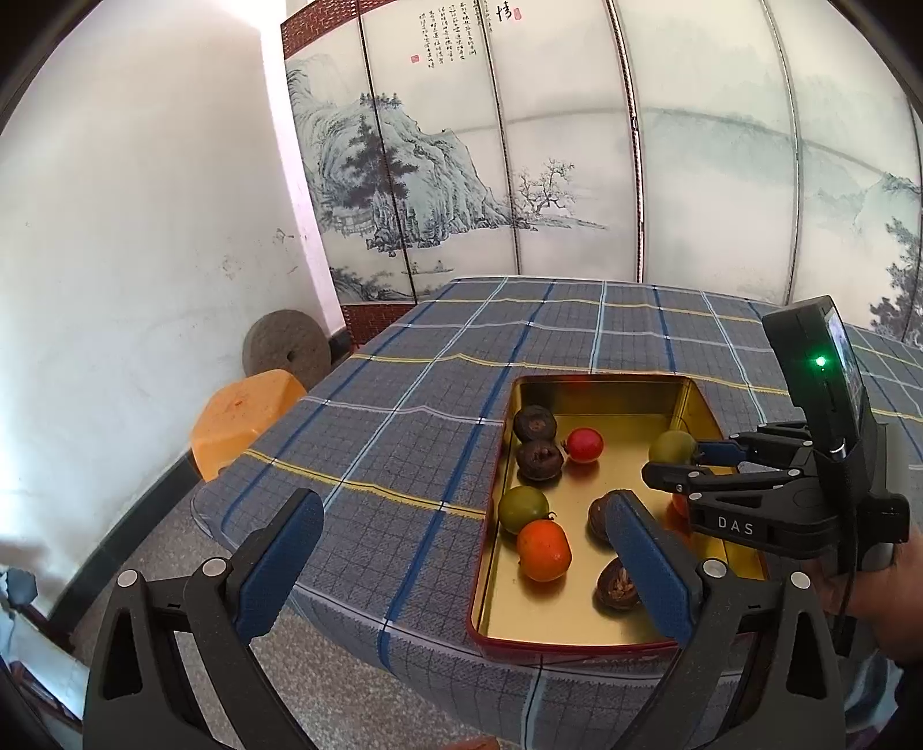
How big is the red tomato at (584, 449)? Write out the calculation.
Physical size ≈ 3.1 cm
Opposite edges: (584, 427), (584, 465)
Apparent size = 465 − 427 = 38 px
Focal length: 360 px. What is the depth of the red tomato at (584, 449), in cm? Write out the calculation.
Distance from the camera = focal length × physical size / apparent size = 360 × 3.1 / 38 = 29.4 cm
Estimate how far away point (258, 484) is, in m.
0.322
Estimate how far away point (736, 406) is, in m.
0.307
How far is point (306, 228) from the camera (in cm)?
154.0
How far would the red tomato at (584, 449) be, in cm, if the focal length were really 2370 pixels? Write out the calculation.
Distance from the camera = focal length × physical size / apparent size = 2370 × 3.1 / 38 = 193.3 cm
